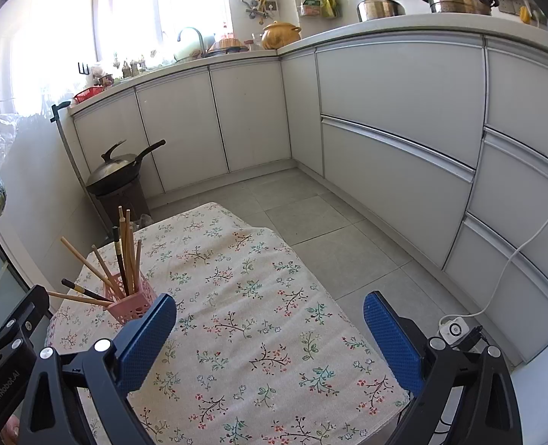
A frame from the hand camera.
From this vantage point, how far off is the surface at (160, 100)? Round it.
approx. 99 centimeters
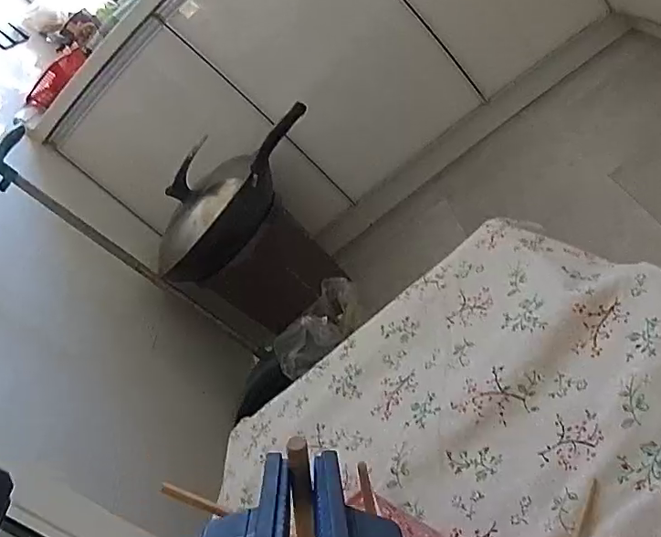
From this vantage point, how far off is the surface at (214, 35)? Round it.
approx. 112 centimeters
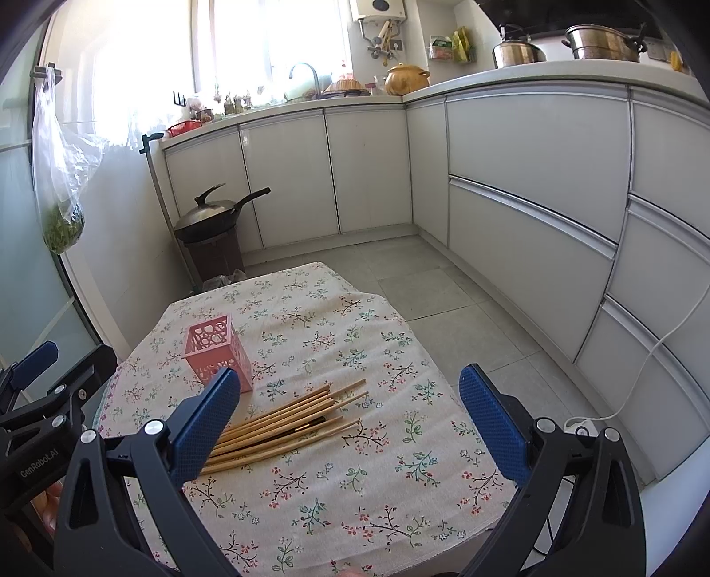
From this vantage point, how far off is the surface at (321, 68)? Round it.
approx. 134 centimeters
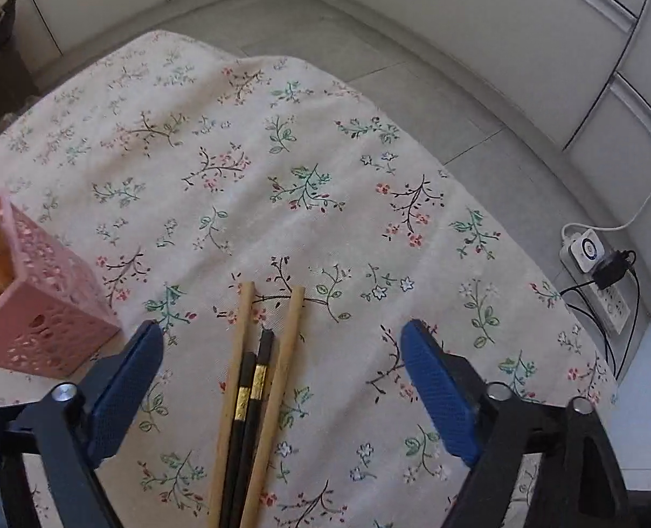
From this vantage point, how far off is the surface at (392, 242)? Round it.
approx. 22 centimeters
